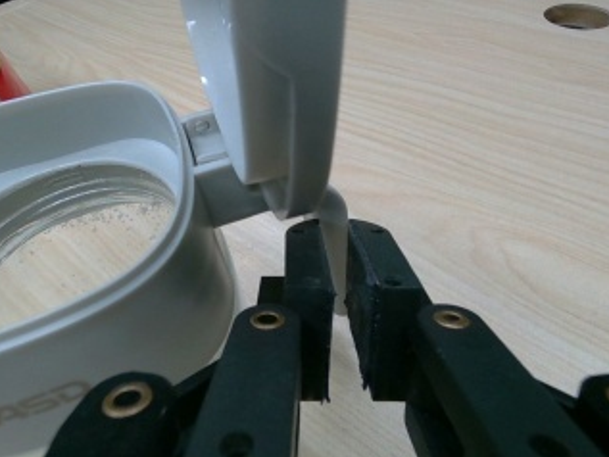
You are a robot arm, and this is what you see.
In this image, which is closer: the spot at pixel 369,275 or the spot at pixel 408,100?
spot at pixel 369,275
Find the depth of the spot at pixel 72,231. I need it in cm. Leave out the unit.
21.8
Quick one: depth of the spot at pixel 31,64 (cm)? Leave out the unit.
35.9
